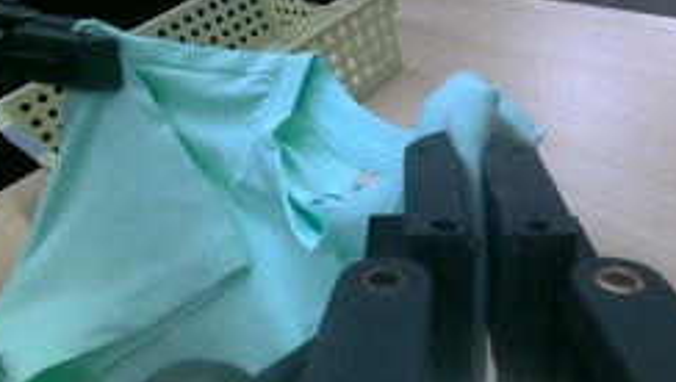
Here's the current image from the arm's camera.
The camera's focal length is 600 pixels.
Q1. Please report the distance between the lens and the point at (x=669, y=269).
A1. Its depth is about 291 mm.

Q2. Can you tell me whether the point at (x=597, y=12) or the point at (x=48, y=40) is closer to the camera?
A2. Pretty sure it's the point at (x=48, y=40).

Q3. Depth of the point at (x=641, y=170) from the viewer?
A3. Estimated at 349 mm.

